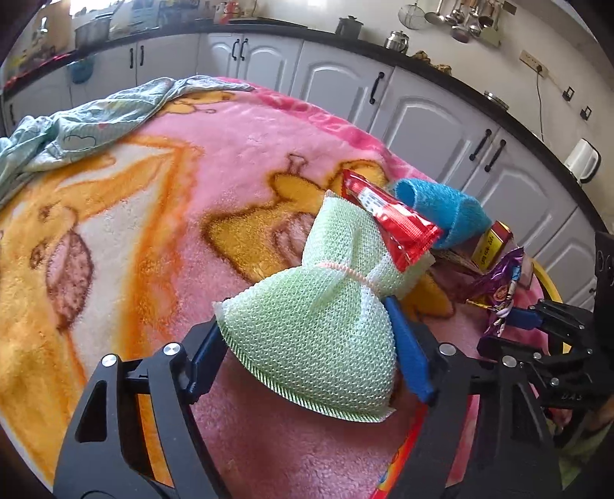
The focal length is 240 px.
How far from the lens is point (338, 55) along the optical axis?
0.658 metres

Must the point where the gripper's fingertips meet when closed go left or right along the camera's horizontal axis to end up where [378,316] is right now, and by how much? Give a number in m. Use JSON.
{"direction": "right", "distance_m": 0.032}

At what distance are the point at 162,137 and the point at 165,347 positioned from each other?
242 mm

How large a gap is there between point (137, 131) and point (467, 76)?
134.8 centimetres

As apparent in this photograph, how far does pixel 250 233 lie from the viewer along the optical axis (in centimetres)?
15.7

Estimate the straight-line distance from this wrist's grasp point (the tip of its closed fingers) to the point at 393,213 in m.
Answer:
0.073

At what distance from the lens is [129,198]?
149 mm

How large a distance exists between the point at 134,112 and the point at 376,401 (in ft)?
1.300

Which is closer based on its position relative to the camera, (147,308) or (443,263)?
(147,308)

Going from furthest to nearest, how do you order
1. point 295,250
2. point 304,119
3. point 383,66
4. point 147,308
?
point 383,66
point 304,119
point 295,250
point 147,308

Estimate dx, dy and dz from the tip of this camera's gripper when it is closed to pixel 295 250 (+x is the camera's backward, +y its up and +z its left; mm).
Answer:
(-27, 30, 7)

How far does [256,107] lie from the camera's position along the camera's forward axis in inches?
12.50

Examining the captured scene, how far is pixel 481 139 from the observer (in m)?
0.534

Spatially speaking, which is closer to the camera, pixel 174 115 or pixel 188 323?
pixel 188 323

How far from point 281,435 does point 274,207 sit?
0.152m

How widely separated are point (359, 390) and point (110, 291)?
141mm

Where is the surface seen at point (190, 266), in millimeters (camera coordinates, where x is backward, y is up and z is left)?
(-129, -13, 70)

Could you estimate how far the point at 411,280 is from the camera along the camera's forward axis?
0.129 meters

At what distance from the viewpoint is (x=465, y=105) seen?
1.671 feet

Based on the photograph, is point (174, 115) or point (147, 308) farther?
point (174, 115)

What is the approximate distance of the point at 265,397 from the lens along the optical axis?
0.308 ft

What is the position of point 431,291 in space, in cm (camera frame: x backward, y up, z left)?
(-16.2, -3.6, -9.6)

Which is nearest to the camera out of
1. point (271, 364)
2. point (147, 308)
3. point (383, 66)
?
point (271, 364)

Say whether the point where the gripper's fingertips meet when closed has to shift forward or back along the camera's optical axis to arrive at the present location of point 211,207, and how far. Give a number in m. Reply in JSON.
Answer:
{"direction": "forward", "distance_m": 0.033}

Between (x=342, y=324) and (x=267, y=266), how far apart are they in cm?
6.8

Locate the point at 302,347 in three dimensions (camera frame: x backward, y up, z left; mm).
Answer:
(-84, -39, 2)

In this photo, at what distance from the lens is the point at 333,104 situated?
0.797 metres
